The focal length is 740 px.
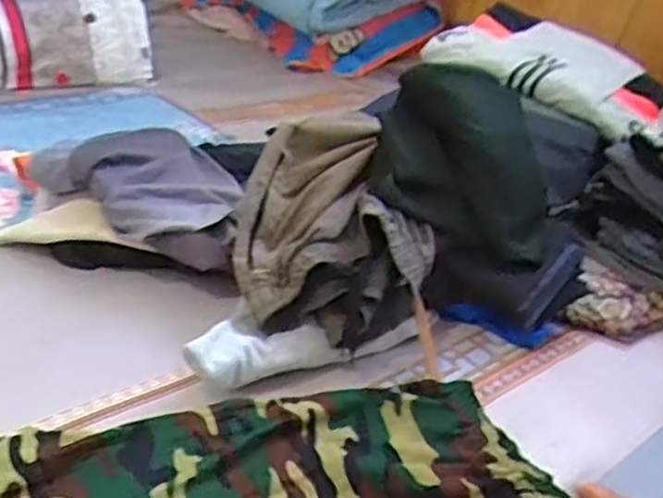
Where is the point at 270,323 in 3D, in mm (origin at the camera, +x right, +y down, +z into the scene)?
(-54, 66, 667)

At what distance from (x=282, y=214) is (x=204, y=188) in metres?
0.124

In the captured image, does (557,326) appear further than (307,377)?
Yes

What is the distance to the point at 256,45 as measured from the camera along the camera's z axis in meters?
1.698

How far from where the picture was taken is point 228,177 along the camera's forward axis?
2.747 feet

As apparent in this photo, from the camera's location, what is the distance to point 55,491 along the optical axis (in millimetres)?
513

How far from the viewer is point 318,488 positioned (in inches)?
21.14

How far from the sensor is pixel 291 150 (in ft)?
2.604

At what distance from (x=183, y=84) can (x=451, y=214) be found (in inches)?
31.65

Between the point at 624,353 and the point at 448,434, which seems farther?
the point at 624,353

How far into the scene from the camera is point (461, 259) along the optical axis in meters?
0.761

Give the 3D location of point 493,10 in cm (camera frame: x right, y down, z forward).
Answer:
(28.7, -42.2, 130.2)

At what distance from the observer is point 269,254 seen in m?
0.702

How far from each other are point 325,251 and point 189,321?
0.165 metres

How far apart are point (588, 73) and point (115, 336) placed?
31.14 inches

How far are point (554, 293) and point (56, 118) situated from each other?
2.677 feet

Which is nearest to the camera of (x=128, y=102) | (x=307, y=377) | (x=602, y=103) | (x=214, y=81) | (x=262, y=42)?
(x=307, y=377)

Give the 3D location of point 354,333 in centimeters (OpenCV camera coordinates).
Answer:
(2.0, 7.4, 65.1)

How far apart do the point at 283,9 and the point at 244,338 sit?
1.182 m

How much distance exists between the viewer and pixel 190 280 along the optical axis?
77.6cm

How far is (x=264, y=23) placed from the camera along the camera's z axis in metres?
1.695

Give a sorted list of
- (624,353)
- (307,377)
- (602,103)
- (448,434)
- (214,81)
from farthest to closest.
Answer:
(214,81)
(602,103)
(624,353)
(307,377)
(448,434)
